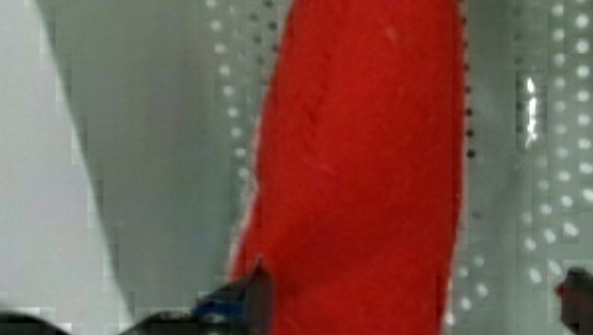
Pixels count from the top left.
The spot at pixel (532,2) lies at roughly 8 in from the camera.
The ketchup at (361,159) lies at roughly 7 in from the camera.
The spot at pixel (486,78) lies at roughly 9 in from the camera.
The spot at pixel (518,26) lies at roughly 8 in from the camera.
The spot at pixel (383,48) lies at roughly 7 in from the camera.
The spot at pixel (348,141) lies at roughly 7 in from the camera.
